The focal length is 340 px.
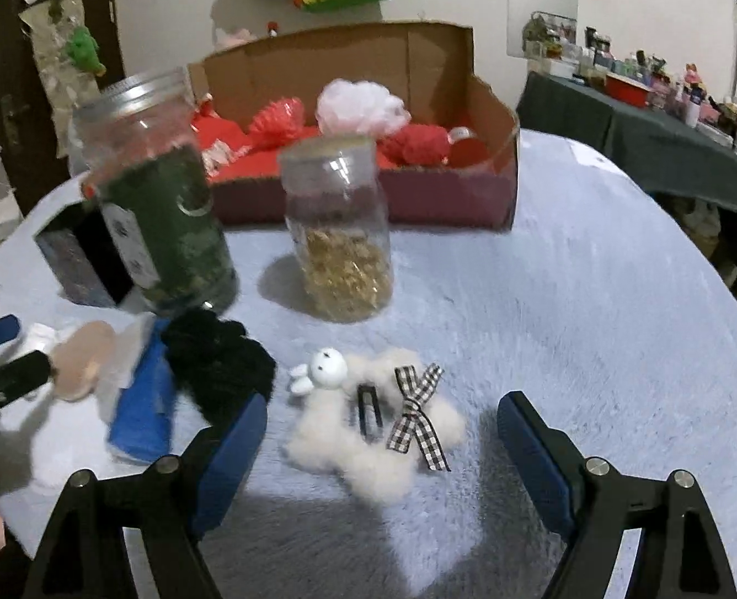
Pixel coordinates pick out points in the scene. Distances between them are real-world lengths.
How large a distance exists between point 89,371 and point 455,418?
0.175m

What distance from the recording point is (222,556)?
0.270 ft

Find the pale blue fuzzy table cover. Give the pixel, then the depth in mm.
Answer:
(574,294), 160 mm

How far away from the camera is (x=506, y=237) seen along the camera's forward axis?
0.658 feet

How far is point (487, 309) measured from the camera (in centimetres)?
15.7

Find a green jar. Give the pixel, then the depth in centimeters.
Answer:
(160, 210), 12.1 centimeters

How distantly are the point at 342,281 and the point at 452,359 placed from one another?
0.187 feet

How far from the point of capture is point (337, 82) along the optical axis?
0.308 meters

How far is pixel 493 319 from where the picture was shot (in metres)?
0.152

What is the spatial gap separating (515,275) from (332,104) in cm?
24.8

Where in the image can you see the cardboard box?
(492, 116)

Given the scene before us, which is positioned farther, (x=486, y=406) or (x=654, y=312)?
(x=654, y=312)

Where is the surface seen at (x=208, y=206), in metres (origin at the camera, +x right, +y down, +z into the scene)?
(-0.076, -0.044, 0.145)

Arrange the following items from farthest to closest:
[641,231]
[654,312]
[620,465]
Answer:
1. [641,231]
2. [654,312]
3. [620,465]

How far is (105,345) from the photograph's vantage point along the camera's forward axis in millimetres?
140

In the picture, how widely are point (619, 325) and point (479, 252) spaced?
0.300 feet

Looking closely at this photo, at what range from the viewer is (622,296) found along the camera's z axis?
6.14 inches

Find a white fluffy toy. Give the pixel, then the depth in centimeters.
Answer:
(375, 438), 11.0 centimeters

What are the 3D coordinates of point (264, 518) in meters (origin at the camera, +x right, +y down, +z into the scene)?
(-0.036, 0.073, 0.094)

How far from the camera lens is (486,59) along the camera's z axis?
1.015 m

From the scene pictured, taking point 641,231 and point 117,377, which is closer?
point 117,377
